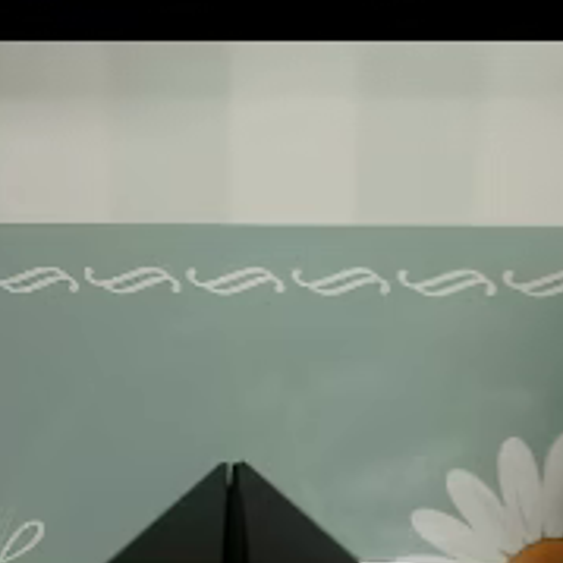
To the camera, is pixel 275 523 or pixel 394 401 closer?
pixel 275 523

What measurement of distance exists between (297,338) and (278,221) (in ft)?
0.14

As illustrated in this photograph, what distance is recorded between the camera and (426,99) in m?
0.25

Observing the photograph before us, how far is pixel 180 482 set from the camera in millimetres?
270

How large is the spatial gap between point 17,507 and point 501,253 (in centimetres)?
20.4

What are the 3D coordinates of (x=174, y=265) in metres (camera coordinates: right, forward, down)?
(-0.038, 0.253, -0.006)

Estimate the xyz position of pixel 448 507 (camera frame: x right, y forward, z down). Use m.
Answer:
(0.064, 0.274, 0.086)

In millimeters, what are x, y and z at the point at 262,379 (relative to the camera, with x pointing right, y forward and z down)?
(-7, 263, 36)

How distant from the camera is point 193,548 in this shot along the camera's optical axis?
0.438ft

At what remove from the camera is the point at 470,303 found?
0.26 meters

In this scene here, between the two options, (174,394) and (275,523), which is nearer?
(275,523)

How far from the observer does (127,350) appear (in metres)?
0.26

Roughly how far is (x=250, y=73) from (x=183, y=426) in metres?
0.13

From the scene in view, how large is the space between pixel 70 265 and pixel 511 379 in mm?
163

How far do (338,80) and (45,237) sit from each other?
0.11 metres

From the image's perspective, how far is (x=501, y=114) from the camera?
248mm

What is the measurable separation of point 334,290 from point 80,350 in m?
0.10

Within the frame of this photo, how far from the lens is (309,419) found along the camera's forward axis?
0.874 ft

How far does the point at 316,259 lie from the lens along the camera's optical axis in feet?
0.83

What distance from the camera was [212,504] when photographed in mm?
159

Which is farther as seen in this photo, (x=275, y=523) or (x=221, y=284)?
(x=221, y=284)
